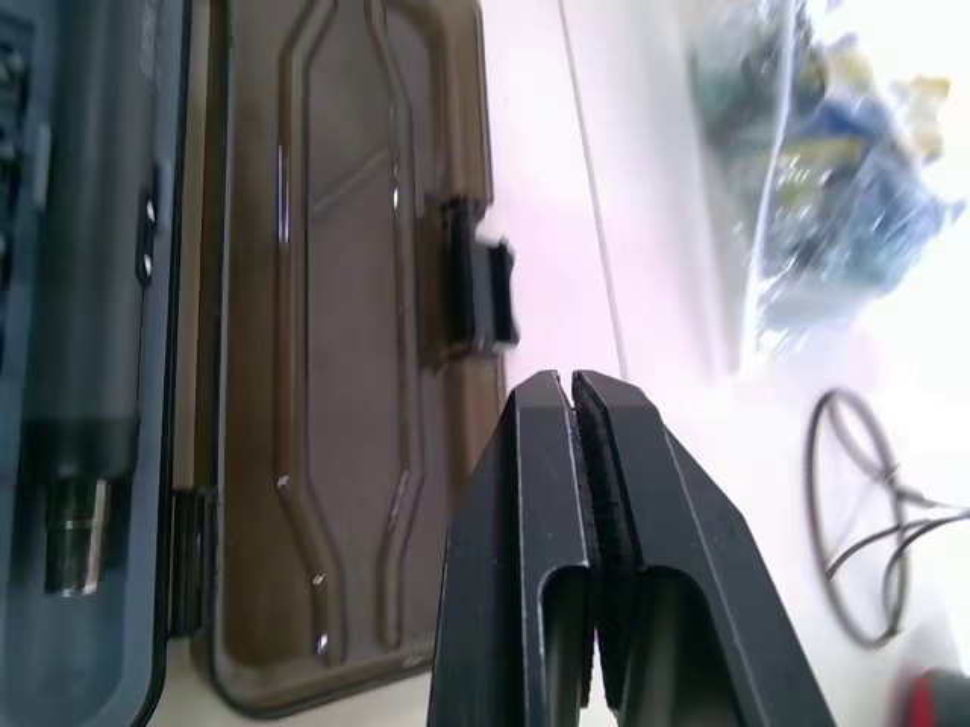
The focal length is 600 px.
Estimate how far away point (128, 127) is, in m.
0.127
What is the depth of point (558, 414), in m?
0.077
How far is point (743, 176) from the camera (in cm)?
35.2
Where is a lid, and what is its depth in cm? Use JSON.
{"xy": [341, 291], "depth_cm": 17.0}
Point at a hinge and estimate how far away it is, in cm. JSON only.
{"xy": [193, 526], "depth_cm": 12.6}
